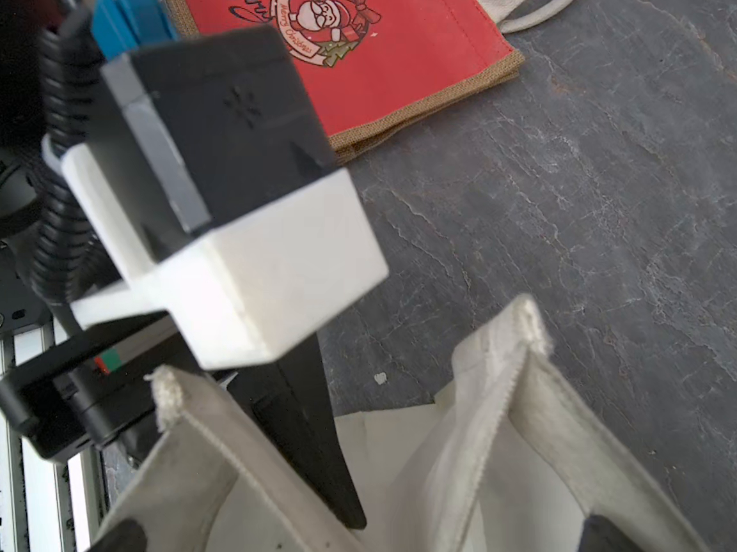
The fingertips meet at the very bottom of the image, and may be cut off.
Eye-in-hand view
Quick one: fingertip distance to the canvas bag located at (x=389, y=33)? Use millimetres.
400
